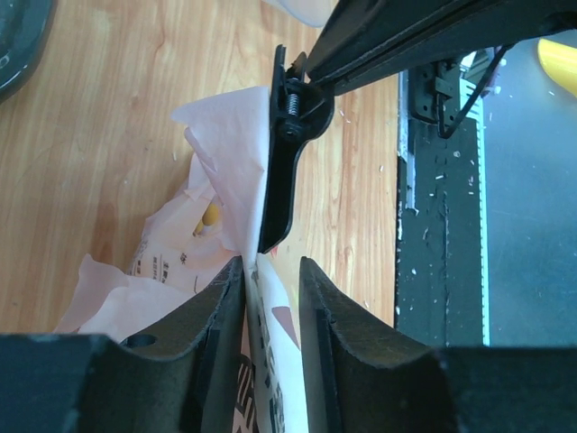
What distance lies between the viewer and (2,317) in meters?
0.237

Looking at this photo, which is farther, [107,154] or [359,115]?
[359,115]

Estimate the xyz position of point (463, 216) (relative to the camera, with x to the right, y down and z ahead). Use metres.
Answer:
(0.195, 0.000, 0.439)

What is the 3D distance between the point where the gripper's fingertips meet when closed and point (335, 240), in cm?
21.9

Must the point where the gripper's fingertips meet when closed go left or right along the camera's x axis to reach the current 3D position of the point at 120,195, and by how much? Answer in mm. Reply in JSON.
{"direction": "left", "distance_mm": 117}

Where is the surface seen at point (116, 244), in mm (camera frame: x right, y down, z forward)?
(-123, 20, 275)

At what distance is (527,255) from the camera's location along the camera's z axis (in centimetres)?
48.2

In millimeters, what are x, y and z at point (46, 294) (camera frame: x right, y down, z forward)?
(-160, 52, 250)

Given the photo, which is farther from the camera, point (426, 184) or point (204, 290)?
point (426, 184)

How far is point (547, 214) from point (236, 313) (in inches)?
21.22

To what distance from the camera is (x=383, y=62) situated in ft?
0.398

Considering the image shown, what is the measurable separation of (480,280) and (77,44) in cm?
44.7

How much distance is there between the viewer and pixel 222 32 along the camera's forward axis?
34.2 centimetres

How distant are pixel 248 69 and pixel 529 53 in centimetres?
43.5

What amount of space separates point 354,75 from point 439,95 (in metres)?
0.362

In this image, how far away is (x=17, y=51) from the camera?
20.7 cm

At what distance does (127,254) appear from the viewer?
277mm

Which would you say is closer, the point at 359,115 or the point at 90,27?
the point at 90,27

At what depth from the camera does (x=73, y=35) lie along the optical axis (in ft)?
0.931

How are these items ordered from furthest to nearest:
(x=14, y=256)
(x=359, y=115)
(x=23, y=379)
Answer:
(x=359, y=115), (x=14, y=256), (x=23, y=379)

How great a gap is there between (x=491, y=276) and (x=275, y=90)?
0.402 metres

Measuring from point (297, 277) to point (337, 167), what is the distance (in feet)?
0.374

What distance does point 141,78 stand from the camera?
0.303 meters

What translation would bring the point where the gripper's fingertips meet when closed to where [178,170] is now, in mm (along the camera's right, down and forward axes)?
(-80, -55, 156)

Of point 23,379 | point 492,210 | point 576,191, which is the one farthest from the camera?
point 576,191

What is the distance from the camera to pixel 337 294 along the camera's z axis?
10.7 cm

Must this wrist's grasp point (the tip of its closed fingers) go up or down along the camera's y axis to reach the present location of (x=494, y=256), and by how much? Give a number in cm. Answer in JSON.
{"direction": "down", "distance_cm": 2.7}
